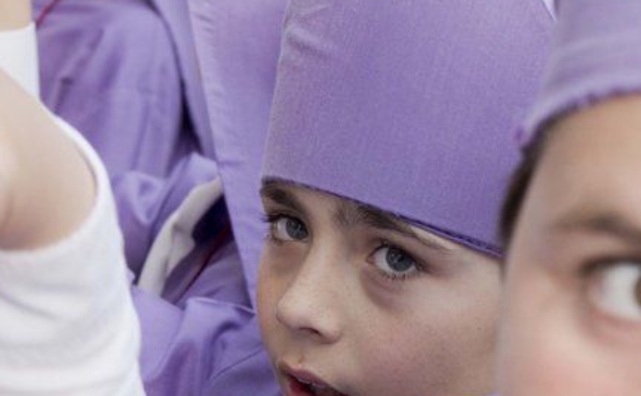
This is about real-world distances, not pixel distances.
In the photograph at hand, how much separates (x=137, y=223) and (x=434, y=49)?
419 millimetres

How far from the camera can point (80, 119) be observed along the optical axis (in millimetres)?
1921

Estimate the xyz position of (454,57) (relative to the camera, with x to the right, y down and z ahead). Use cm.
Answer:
(10, -10, 130)

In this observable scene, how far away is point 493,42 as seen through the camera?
4.28ft

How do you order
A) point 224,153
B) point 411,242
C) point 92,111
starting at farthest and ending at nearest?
point 92,111, point 224,153, point 411,242

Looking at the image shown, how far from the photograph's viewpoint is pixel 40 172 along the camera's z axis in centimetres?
61

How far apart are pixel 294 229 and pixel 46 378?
25.6 inches

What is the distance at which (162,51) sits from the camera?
1.96 metres

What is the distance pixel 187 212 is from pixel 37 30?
0.55 meters

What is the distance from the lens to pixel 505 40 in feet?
4.28

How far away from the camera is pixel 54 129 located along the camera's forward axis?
0.65 metres

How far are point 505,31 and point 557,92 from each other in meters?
0.71

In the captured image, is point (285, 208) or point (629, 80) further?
point (285, 208)

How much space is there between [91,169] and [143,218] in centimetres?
93

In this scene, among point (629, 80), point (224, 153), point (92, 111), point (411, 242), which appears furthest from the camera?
point (92, 111)

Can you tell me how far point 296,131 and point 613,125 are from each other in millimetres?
757

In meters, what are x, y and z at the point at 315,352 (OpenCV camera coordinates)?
(0.00, 0.11, 1.24)

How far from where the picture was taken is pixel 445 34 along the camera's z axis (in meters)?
1.30

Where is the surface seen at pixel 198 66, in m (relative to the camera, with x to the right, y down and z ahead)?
(-0.13, -0.14, 1.83)

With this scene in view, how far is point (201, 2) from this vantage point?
5.50 ft

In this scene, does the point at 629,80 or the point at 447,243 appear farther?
the point at 447,243

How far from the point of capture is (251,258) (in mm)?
1486

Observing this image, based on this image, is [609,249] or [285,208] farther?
[285,208]
